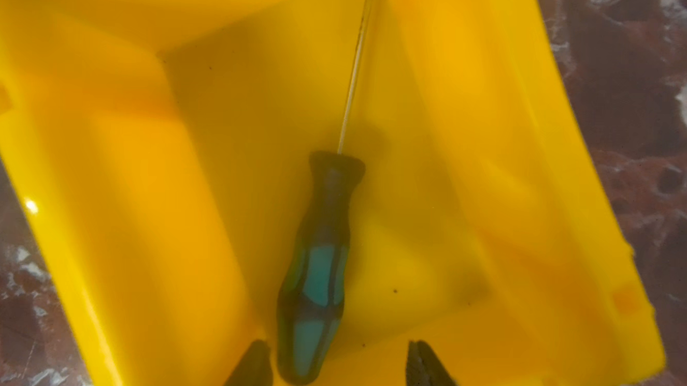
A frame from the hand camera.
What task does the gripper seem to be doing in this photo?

Handling a screwdriver in a container

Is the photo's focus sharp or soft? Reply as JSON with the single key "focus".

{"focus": "soft"}

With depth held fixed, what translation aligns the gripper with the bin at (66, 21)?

left 7.8 cm; up 7.6 cm

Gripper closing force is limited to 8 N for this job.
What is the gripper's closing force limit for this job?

8 N

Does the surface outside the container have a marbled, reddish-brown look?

Yes, the surface around the container looks marbled and reddish-brown.

